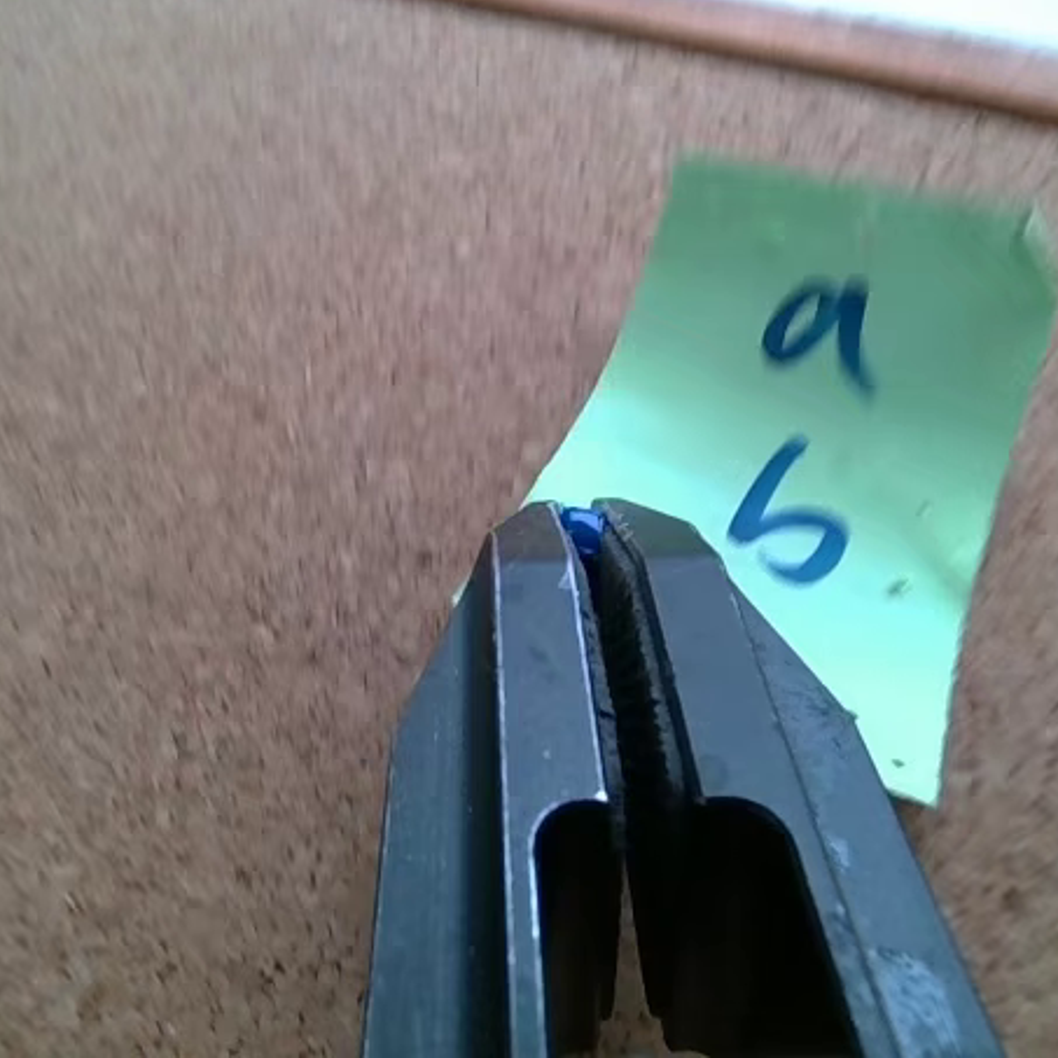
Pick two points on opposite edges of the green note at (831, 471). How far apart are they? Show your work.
True size ≈ 5.1 cm
Endpoints: (583, 411), (992, 510)
Size in pixels = √((992 − 583)² + (510 − 411)²) = 421 px
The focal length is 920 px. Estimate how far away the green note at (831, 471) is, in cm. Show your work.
Distance = focal length × true size / size in pixels = 920 × 5.1 / 421 = 11.1 cm
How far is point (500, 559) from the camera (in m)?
0.086
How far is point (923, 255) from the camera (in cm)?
11.2
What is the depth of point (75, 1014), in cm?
8.9
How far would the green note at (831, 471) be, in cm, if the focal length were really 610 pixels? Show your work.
Distance = focal length × true size / size in pixels = 610 × 5.1 / 421 = 7.4 cm
